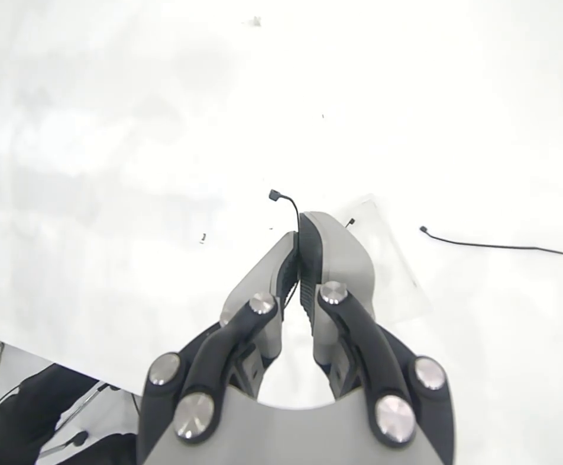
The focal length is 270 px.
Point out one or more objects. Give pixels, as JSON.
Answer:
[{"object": "zip tie", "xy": [275, 194]}]

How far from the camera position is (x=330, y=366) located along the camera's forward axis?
0.283 feet

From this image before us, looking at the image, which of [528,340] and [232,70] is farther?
[232,70]

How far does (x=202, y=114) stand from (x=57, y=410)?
0.952m

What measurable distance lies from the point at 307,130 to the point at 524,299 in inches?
8.63

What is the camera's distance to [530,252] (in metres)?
0.186

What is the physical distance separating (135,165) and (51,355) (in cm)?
30.0

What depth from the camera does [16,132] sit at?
0.360 meters

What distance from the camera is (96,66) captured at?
306 millimetres

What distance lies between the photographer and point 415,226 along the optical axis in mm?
211

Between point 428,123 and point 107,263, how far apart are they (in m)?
0.373

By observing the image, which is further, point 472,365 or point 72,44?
point 72,44

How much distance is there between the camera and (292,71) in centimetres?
23.2

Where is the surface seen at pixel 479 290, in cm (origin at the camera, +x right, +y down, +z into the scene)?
(15.8, 4.6, 20.0)

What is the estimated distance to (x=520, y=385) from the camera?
0.197 meters

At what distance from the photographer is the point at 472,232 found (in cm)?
19.7

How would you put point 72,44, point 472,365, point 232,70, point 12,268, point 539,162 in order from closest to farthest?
point 539,162 < point 472,365 < point 232,70 < point 72,44 < point 12,268

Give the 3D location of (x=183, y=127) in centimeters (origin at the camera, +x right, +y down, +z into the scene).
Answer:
(-10.0, -10.8, 27.6)
